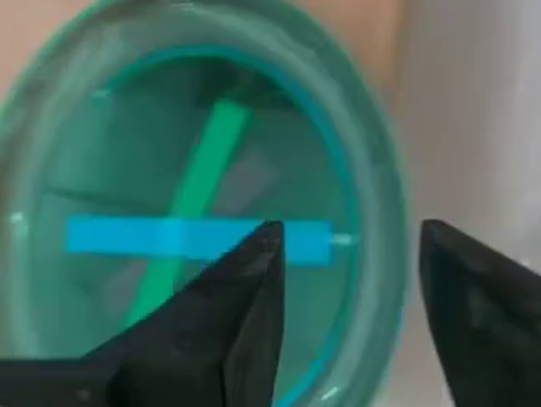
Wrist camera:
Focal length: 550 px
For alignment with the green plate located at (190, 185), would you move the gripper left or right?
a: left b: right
a
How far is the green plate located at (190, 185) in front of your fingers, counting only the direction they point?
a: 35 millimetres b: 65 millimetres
b
